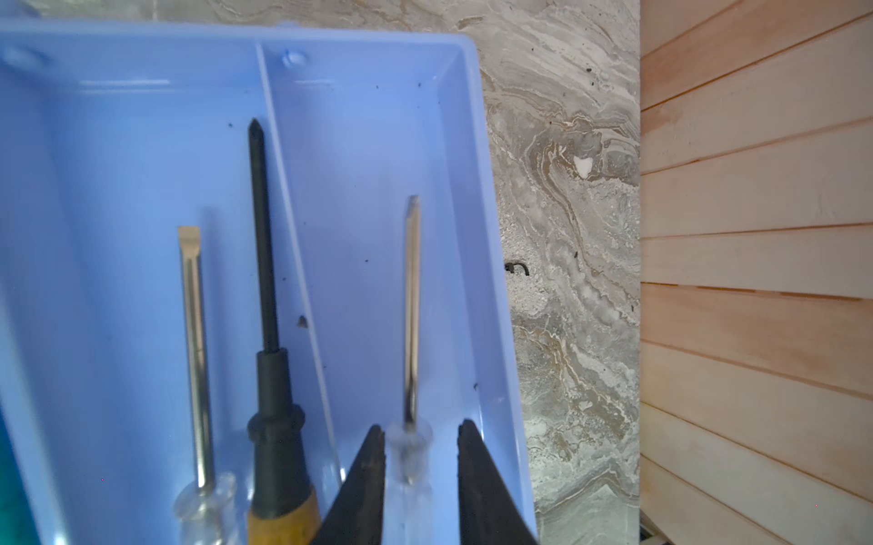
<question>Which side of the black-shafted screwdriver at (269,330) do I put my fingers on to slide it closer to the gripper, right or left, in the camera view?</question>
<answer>left</answer>
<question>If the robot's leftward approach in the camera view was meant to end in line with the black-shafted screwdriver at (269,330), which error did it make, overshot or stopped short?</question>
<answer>stopped short</answer>
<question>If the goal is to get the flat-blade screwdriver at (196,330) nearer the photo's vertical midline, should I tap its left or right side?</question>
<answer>left</answer>
